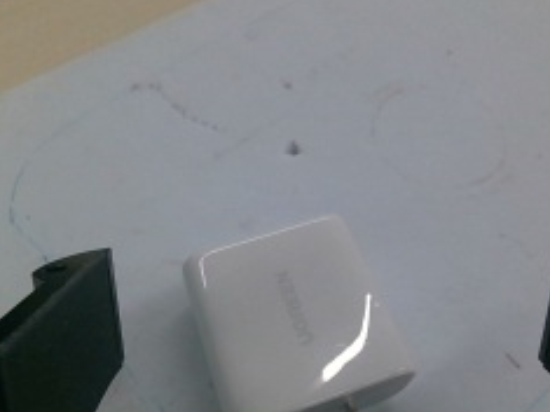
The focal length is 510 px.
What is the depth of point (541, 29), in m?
0.21
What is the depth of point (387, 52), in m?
0.20
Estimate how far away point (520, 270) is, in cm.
15.6
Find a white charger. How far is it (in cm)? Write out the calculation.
Location: (307, 354)
Edges: (213, 381), (395, 328)
Apparent size = sqrt((395 - 213)**2 + (381 - 328)**2) = 190 px
Actual size ~ 4.6 cm
Depth = focal length * actual size / apparent size = 510 * 4.6 / 190 = 12.3 cm
